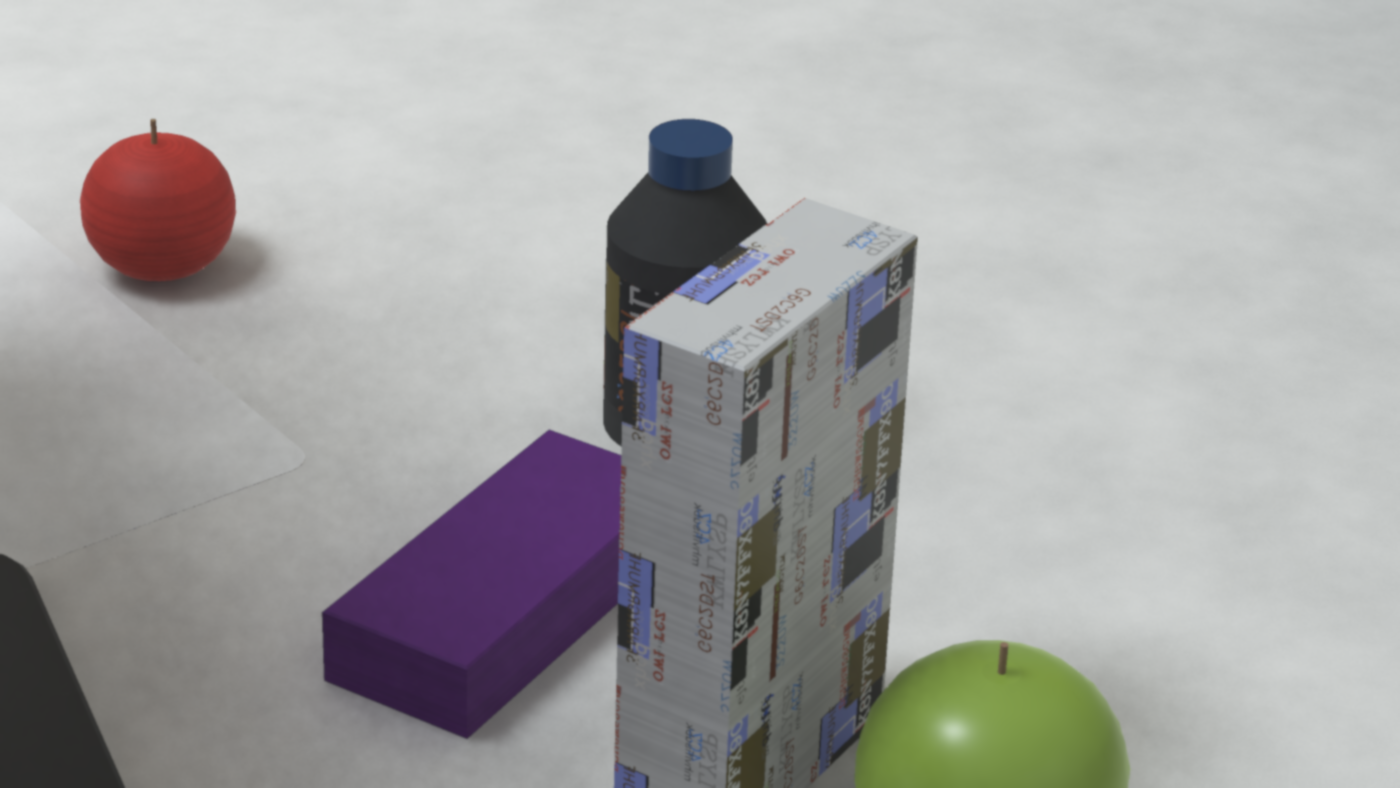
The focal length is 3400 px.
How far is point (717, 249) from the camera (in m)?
1.198
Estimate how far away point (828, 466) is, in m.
1.015
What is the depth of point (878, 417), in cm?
103.4
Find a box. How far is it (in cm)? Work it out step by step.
Position in the image: (485, 590)
Opposite edges: (434, 521), (550, 664)
Apparent size = √((550 − 434)² + (664 − 521)²) = 184 px
Physical size ≈ 6.5 cm
Distance from the camera = focal length × physical size / apparent size = 3400 × 6.5 / 184 = 120.1 cm
